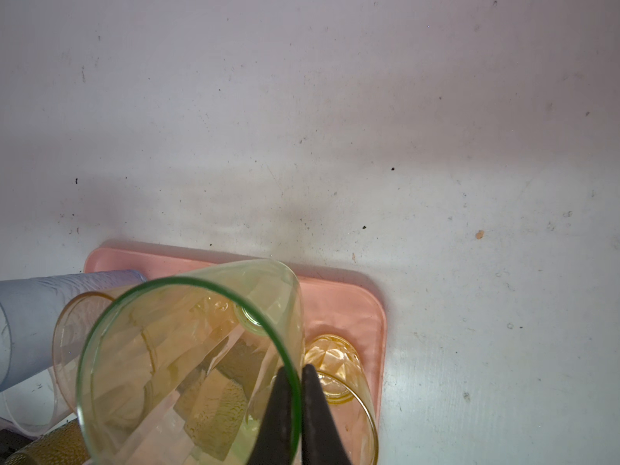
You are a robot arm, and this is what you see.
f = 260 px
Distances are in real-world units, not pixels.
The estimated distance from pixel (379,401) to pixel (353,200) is 18.3 centimeters.
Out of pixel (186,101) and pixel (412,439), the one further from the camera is pixel (186,101).
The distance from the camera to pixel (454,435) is 24.7 centimeters.
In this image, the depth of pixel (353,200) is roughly 26.2 centimeters.
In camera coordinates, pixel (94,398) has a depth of 9.4 centimeters.
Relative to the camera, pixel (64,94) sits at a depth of 34.5 centimeters.
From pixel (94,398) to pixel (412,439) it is 27.0 centimeters.
